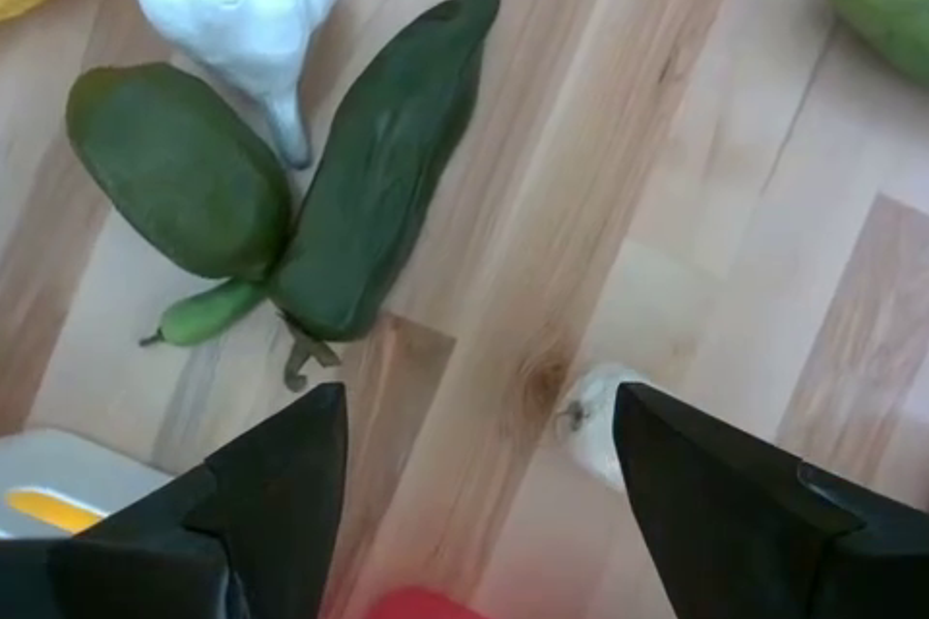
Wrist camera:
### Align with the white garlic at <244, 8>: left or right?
Left

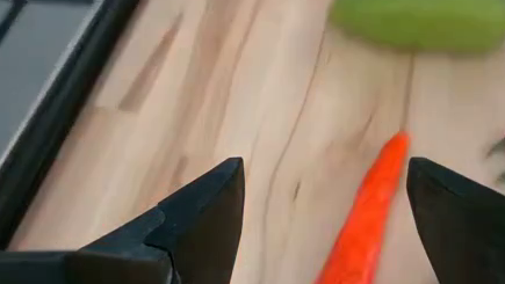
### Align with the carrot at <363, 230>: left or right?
Right

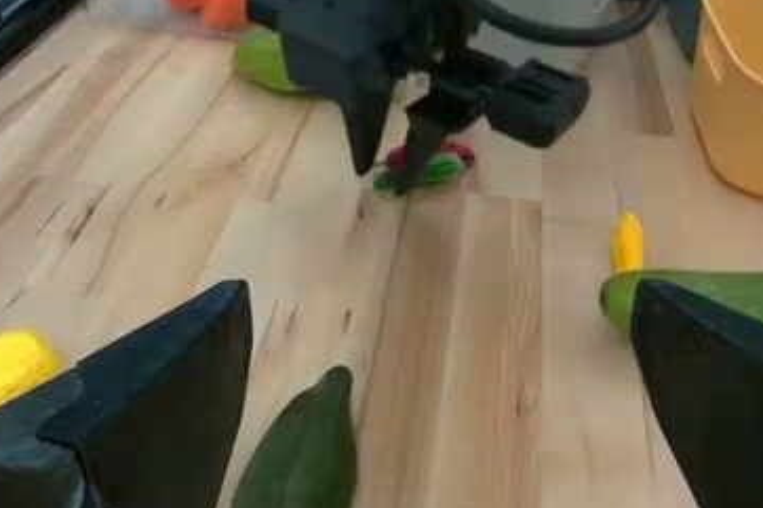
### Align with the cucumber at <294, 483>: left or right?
Left

